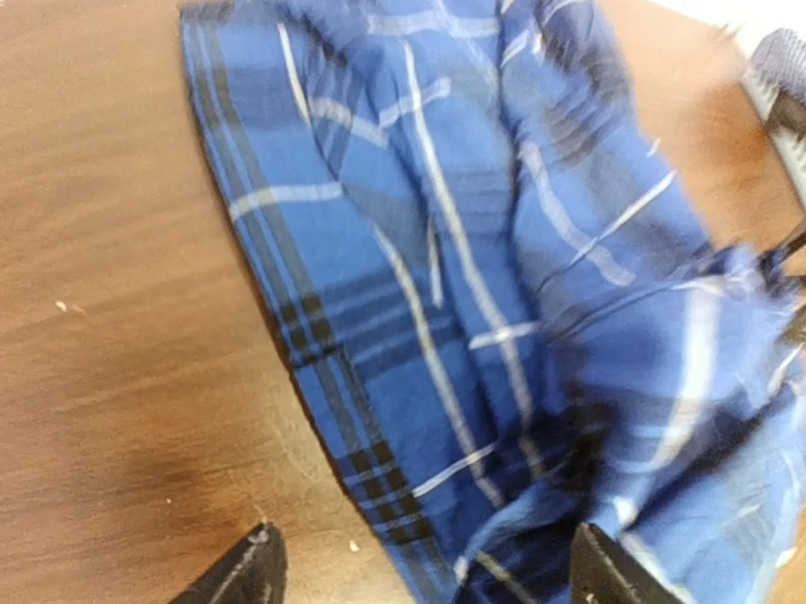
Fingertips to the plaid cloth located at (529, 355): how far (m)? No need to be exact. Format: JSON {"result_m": 0.10}
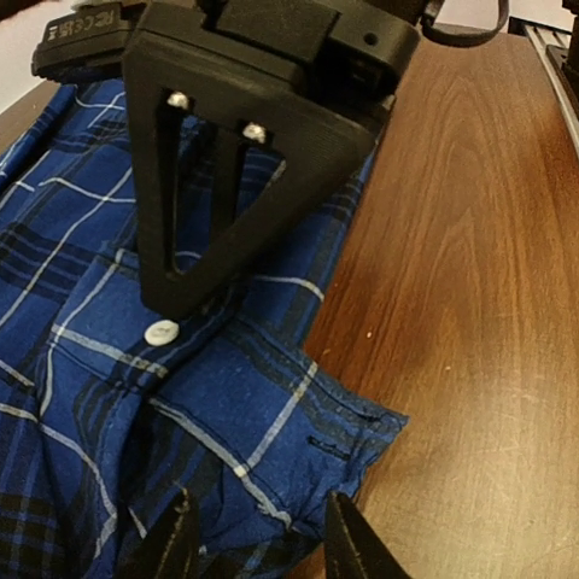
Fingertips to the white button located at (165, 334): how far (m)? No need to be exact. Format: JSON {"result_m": 0.08}
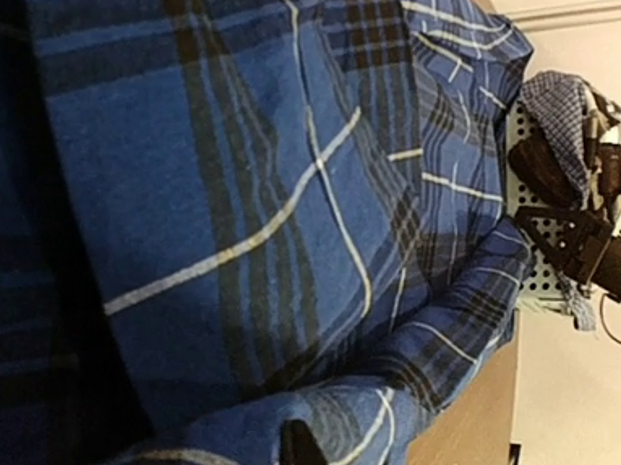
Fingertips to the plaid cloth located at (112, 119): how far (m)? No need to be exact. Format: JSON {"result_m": 0.07}
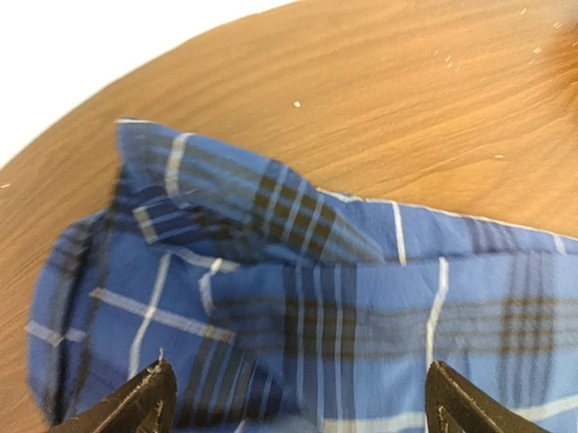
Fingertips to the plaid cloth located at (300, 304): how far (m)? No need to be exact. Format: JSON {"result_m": 0.06}
